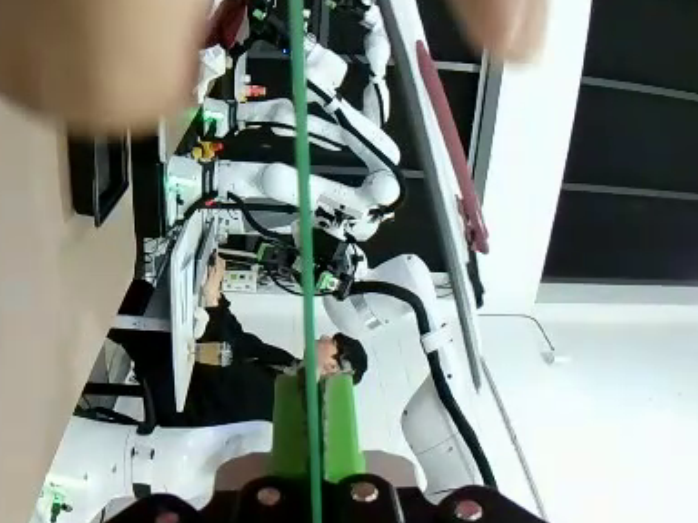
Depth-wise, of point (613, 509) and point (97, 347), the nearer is point (97, 347).
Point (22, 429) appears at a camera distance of 0.52 m.
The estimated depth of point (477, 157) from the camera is 4.86 m.
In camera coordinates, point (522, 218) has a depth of 5.01 m.
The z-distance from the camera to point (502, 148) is 4.72 m.
